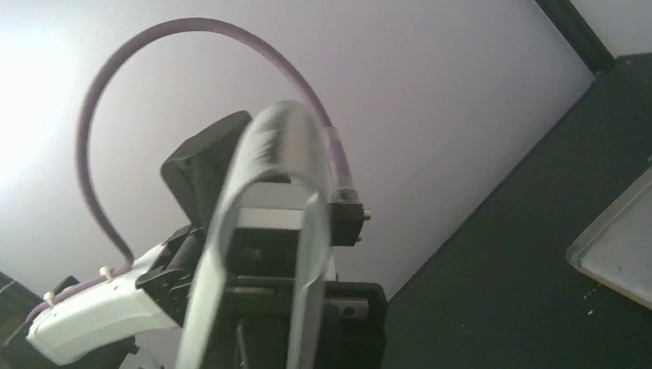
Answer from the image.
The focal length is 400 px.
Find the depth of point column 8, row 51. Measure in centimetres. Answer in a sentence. Point column 8, row 51 is at a depth of 57.9 cm.
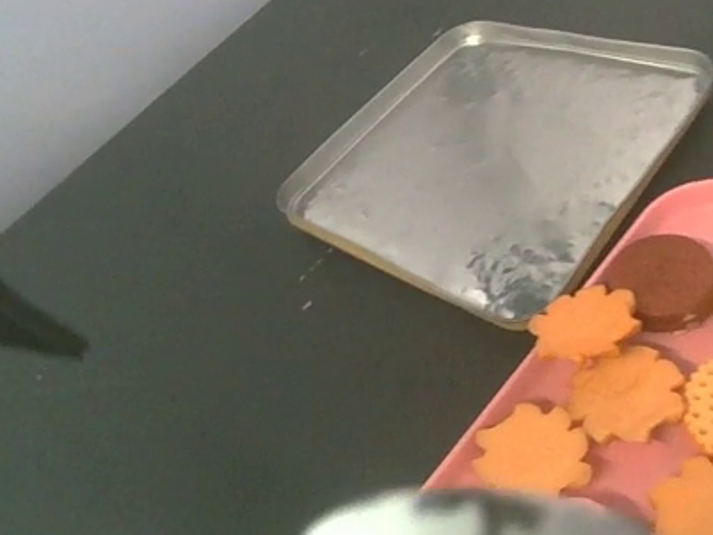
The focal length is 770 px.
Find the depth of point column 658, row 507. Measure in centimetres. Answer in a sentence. Point column 658, row 507 is at a depth of 24.8 cm.
